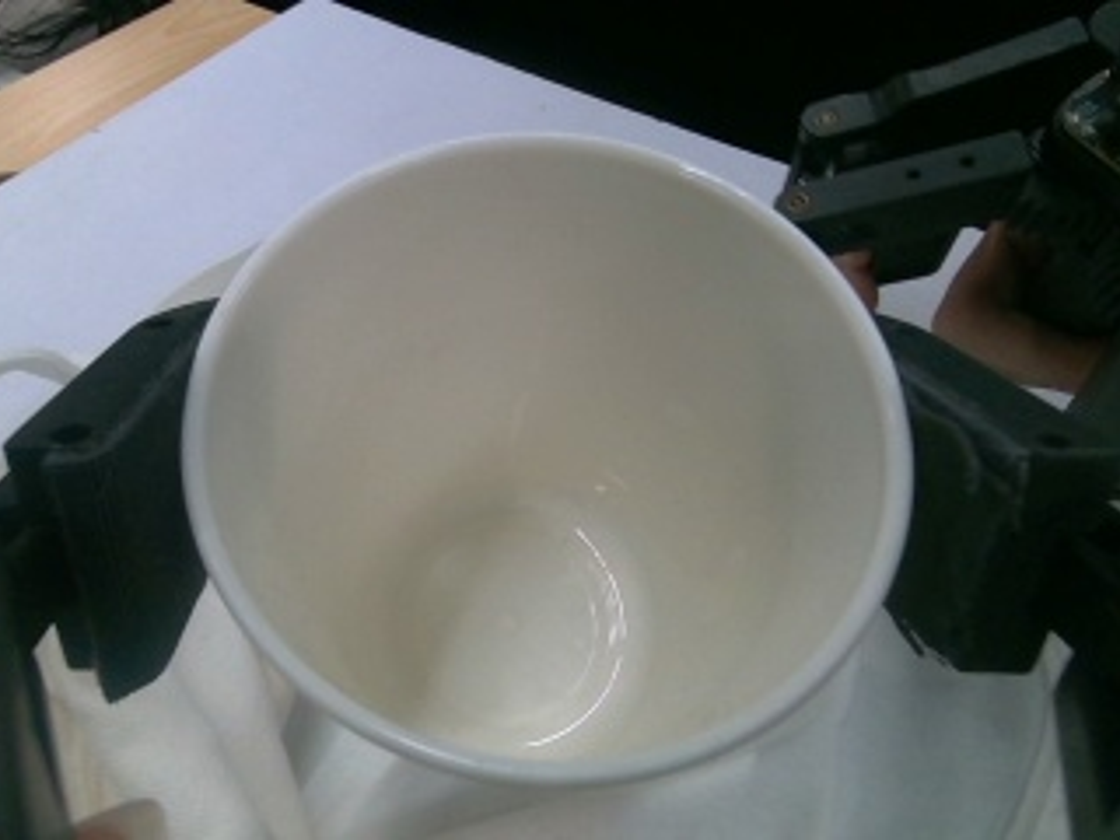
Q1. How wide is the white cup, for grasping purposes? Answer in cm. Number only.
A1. 8

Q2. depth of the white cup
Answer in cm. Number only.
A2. 15

